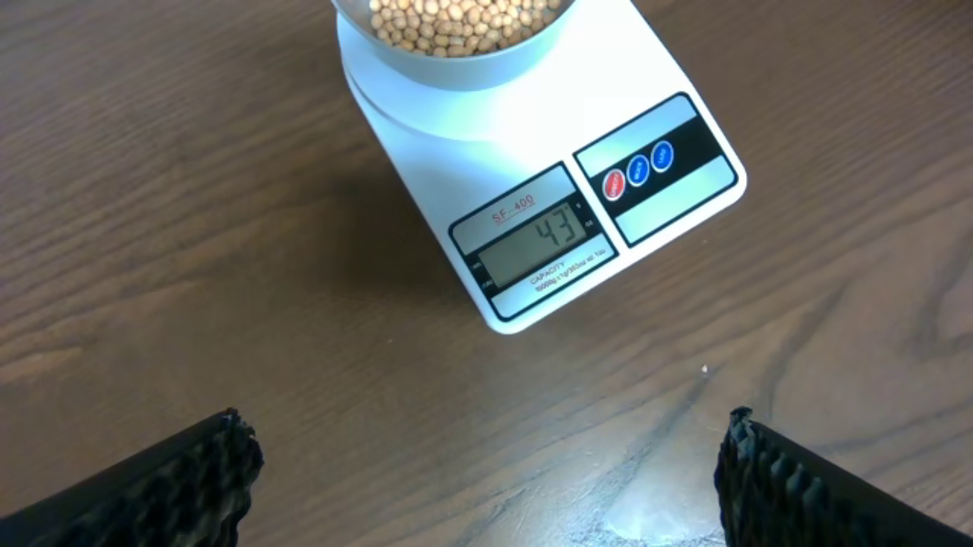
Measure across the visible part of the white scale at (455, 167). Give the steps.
True size ~ 15.0 cm
Edge pixels: (403, 182), (652, 32)
Size in pixels = sqrt((652 - 403)**2 + (182 - 32)**2) = 291 px
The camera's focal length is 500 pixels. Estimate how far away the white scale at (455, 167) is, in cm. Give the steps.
Distance = focal length * true size / size in pixels = 500 * 15.0 / 291 = 25.8 cm
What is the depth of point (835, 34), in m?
0.274
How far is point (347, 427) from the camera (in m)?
0.251
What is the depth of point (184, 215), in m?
0.274
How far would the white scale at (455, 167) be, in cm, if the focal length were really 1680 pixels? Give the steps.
Distance = focal length * true size / size in pixels = 1680 * 15.0 / 291 = 86.6 cm
